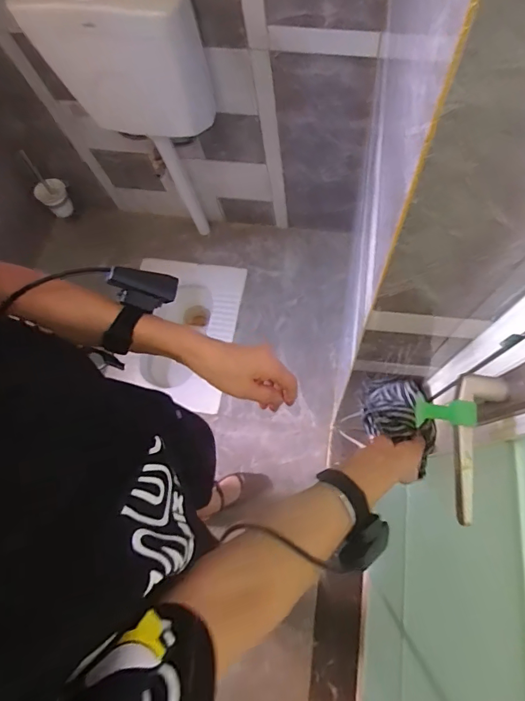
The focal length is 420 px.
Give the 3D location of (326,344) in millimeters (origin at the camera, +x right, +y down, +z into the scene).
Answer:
(232, -29, 1509)

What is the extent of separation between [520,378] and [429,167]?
0.659ft

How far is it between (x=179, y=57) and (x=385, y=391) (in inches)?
33.26

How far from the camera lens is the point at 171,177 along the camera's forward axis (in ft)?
4.802

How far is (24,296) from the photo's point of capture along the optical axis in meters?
0.421

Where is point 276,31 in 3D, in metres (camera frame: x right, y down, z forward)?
(0.027, -0.699, 0.827)

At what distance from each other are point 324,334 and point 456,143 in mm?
1336

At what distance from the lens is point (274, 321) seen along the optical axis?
5.128 ft

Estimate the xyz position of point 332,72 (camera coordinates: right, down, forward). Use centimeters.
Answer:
(16.3, -65.9, 89.4)

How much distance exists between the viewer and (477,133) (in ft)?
0.596

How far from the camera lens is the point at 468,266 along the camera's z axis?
302mm

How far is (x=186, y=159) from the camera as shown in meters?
1.392

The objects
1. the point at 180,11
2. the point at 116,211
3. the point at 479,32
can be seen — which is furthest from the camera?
the point at 116,211

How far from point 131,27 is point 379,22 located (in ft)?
1.665

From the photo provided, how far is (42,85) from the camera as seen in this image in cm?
119.2

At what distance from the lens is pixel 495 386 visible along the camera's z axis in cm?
34.5

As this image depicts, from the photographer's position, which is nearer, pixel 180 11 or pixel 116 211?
pixel 180 11

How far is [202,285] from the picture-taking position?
1688mm

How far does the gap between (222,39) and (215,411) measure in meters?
1.096

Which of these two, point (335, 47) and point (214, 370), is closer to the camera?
point (214, 370)

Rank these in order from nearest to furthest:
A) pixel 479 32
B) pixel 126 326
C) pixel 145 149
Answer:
1. pixel 479 32
2. pixel 126 326
3. pixel 145 149

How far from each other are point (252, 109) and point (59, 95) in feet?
2.004

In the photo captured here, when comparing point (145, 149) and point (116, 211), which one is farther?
point (116, 211)
